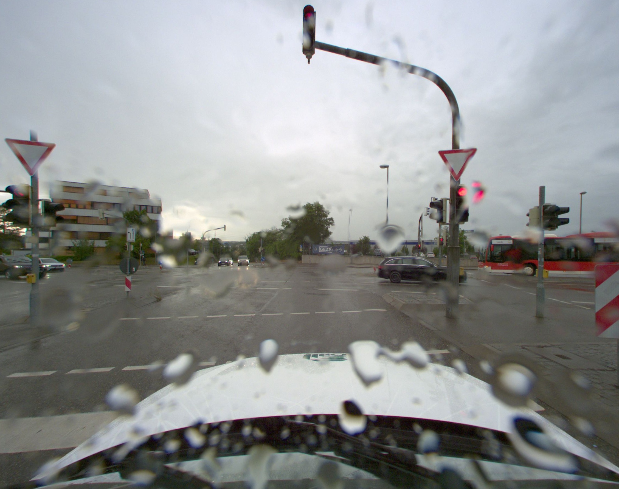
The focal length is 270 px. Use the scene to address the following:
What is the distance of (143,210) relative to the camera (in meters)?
58.1

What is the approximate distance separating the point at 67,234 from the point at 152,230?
17.2 m

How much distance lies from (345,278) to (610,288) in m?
13.8

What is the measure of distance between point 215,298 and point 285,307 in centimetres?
322

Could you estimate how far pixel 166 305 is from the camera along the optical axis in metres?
9.16

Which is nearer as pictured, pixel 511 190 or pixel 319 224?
pixel 511 190

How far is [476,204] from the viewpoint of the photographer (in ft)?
20.0

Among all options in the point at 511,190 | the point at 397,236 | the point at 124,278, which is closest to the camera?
the point at 511,190

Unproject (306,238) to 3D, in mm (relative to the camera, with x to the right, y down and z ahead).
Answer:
(-367, -1073, 48506)

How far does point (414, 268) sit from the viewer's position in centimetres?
1396

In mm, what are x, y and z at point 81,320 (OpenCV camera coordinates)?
(-5473, 1798, 6609)

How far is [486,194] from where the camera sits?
19.5 feet

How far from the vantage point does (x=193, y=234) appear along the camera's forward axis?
3989 cm

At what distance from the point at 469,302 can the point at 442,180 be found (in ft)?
12.2

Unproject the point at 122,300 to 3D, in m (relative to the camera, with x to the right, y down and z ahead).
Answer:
(-6.09, 1.81, 8.94)

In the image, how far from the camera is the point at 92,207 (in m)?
58.7

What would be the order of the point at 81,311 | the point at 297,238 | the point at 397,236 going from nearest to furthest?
1. the point at 81,311
2. the point at 397,236
3. the point at 297,238

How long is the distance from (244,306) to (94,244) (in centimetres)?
6672

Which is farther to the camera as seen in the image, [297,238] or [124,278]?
[297,238]

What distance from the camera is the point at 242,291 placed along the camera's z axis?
38.1 feet

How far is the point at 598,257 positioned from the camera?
720 inches

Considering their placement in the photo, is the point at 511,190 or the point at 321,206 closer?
the point at 511,190

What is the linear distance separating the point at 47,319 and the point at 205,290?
5.61m
